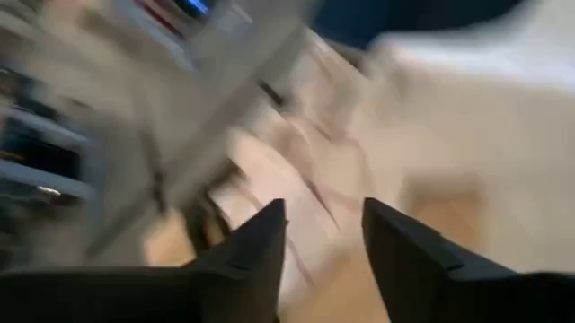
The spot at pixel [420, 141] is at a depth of 31.4 centimeters.
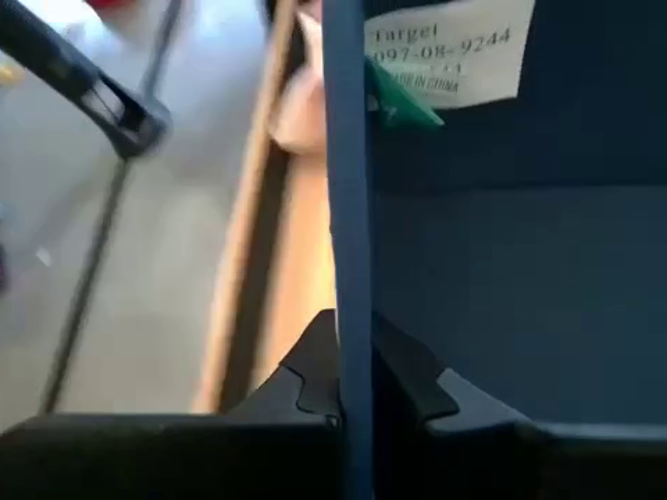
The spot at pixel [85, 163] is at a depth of 176.4 centimeters.
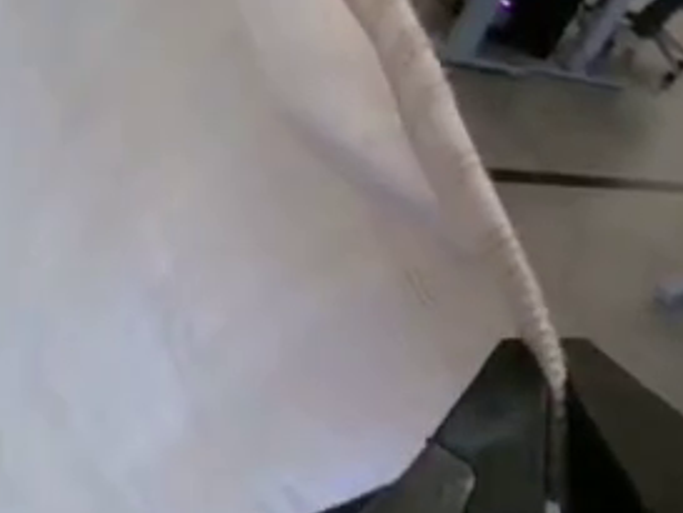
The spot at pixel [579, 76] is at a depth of 345.2 centimeters.
